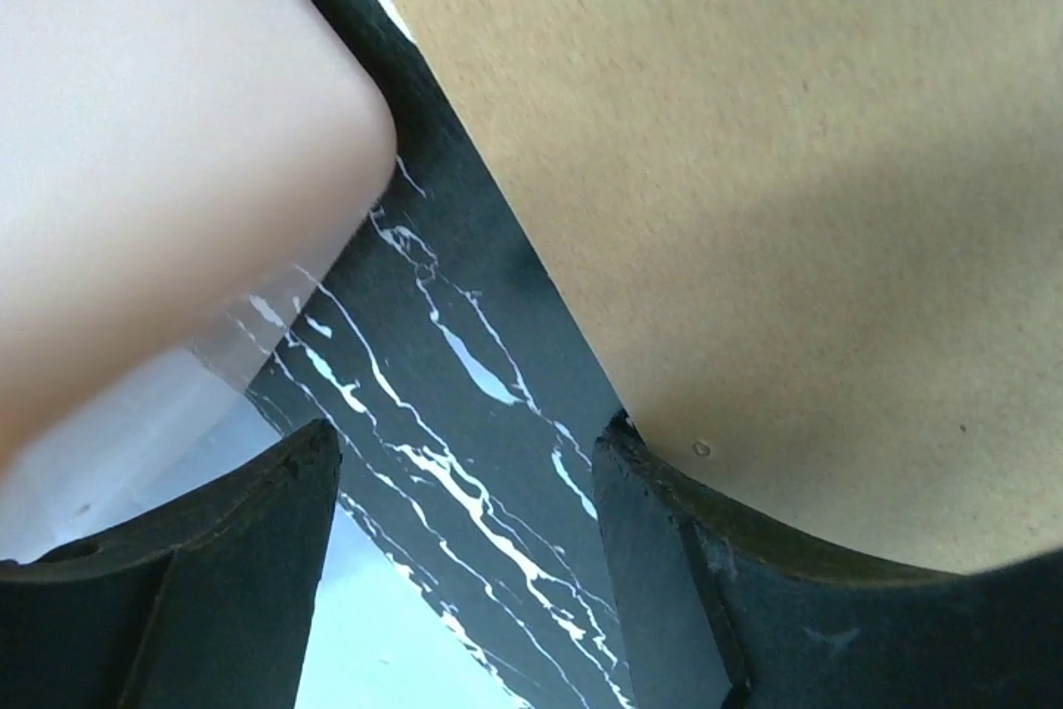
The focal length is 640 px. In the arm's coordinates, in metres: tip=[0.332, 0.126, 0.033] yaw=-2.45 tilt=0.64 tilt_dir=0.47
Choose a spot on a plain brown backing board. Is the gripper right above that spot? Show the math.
Plain brown backing board: at (805, 173)
Going straight down, the gripper lands at: (510, 388)
Offset right in the picture ~ 0.048 m
Offset up in the picture ~ 0.073 m
Picture right, in the arm's axes = (cos(yaw), sin(yaw)) = (cos(-2.45), sin(-2.45)) = (-0.770, -0.638)
Picture up, in the arm's axes = (-sin(yaw), cos(yaw)) = (0.638, -0.770)
Move = offset right * picture right + offset up * picture up = 0.048 * (-0.770, -0.638) + 0.073 * (0.638, -0.770) = (0.010, -0.087) m
Goal = tip + move = (0.332, 0.126) + (0.010, -0.087) = (0.342, 0.039) m
Length of the move = sqrt(0.010**2 + (-0.087)**2) = 0.088 m
Lined up (within 0.02 m)? 0.088 >= 0.02, so no
